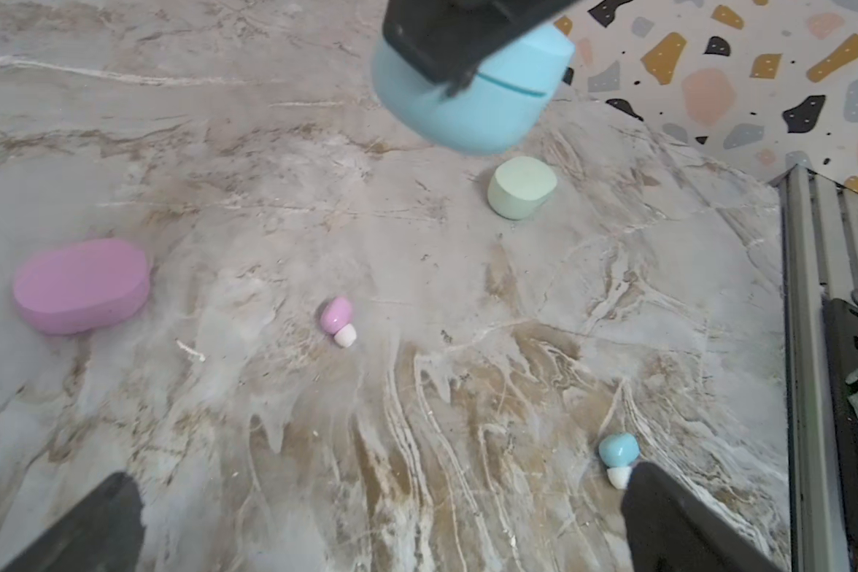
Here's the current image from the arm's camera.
Q: Cutting the print down the middle and keeping only the right piece, would you still have most of the pink case at x=81, y=284?
A: no
Q: Where should a robot be, left or right of the pink case at x=81, y=284, to pull it away from the side edge of the picture it's nearest?
A: right
